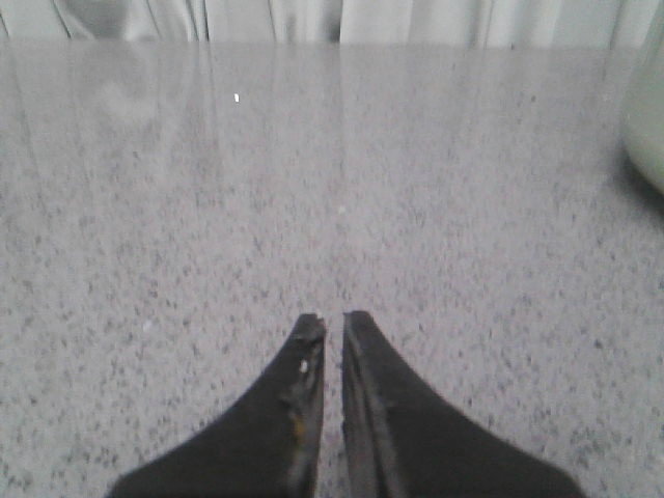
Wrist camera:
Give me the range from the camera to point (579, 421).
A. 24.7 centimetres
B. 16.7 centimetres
B.
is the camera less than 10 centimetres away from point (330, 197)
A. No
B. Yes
A.
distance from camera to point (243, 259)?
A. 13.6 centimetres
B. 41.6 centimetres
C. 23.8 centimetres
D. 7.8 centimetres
C.
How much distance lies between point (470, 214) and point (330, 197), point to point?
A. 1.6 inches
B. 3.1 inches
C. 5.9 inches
B.
